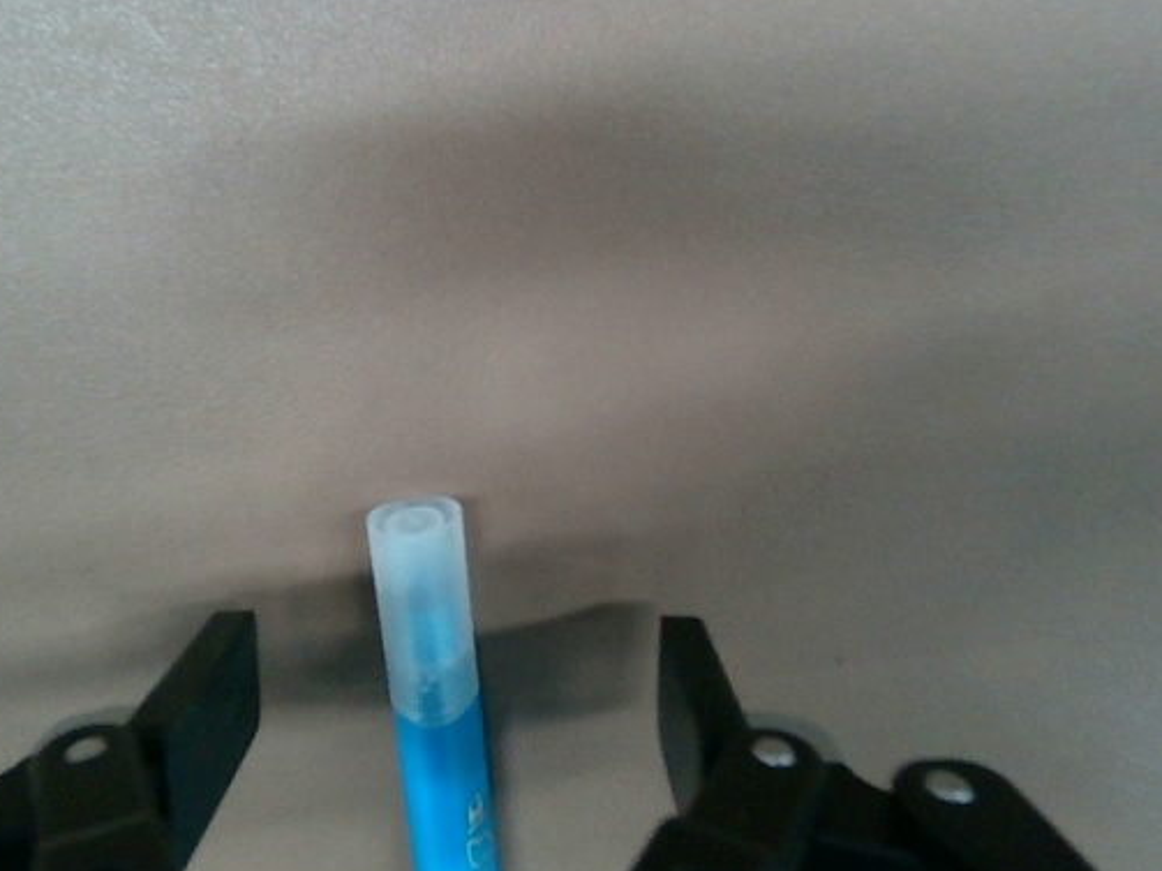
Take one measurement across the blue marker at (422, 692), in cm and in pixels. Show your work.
Actual span ~ 1.4 cm
Endpoints: (391, 696), (476, 687)
Span in the image = sqrt((476 - 391)**2 + (696 - 687)**2) = 85 px
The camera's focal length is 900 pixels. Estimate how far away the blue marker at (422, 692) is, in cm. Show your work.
Distance = focal length * actual span / span in the image = 900 * 1.4 / 85 = 14.8 cm
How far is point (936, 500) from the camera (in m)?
0.157
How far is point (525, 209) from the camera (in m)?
0.141
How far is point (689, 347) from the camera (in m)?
0.148
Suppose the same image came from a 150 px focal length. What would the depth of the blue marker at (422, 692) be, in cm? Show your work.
Distance = focal length * actual span / span in the image = 150 * 1.4 / 85 = 2.5 cm
